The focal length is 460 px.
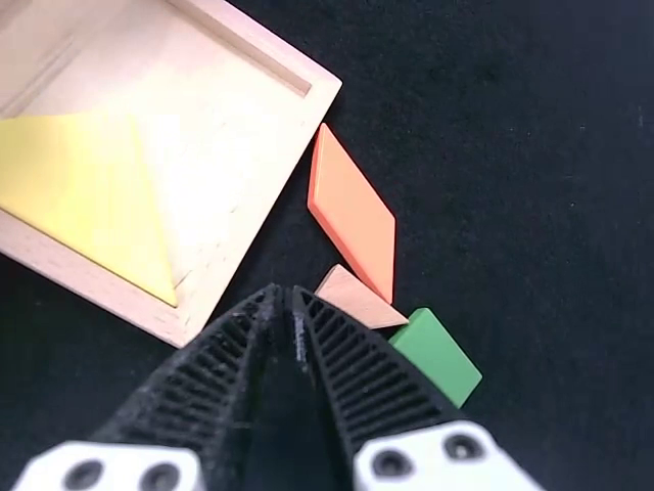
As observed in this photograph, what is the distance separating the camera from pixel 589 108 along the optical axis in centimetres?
25.5

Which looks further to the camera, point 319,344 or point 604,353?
point 604,353

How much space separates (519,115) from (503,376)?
129mm

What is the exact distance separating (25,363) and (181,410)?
0.076m

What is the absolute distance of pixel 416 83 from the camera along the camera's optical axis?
21.7 centimetres

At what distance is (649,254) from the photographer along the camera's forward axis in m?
0.241

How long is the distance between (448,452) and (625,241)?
8.35 inches

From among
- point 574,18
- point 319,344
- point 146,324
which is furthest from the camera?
point 574,18

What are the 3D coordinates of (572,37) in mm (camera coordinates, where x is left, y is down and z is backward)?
(-144, -115, -267)

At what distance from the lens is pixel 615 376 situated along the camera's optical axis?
212 mm

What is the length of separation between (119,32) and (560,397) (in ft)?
0.750

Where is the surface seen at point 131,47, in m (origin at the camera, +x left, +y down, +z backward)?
(0.070, -0.070, -0.171)

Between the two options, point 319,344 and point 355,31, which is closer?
point 319,344

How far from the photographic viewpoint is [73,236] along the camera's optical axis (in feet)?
0.474

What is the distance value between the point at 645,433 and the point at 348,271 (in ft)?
0.523

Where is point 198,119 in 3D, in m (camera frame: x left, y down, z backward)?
(0.046, -0.044, -0.173)

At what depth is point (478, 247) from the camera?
20.4 centimetres

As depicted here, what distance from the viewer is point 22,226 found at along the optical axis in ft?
0.462

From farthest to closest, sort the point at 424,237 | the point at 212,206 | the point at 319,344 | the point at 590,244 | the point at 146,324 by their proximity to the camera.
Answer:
the point at 590,244 > the point at 424,237 > the point at 212,206 > the point at 146,324 > the point at 319,344

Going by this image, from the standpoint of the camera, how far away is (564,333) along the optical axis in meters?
0.208

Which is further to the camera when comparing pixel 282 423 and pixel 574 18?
pixel 574 18

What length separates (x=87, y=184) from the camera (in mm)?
150

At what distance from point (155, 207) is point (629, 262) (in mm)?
226
